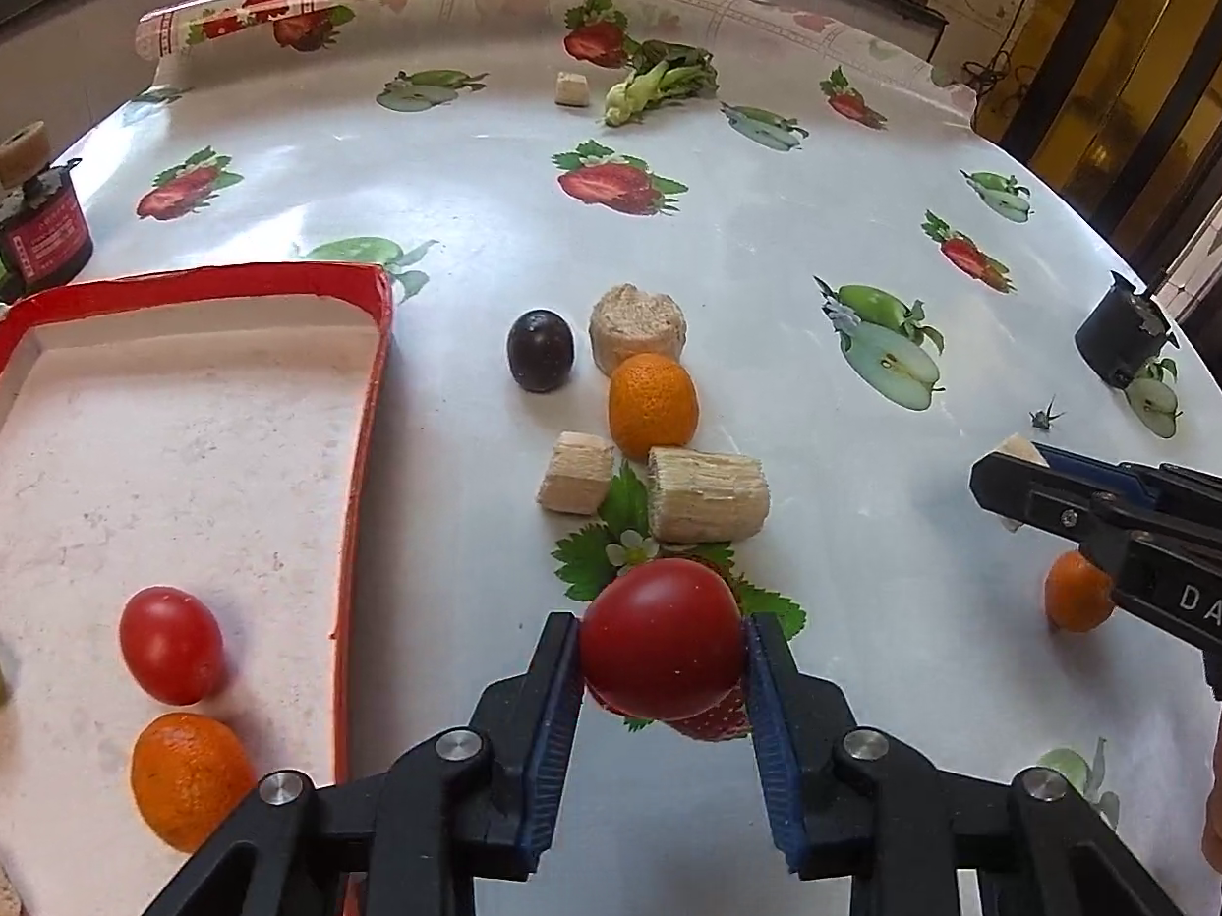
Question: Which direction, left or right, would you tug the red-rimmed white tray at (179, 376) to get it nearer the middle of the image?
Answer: Right

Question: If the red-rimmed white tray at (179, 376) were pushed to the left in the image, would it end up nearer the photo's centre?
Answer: No

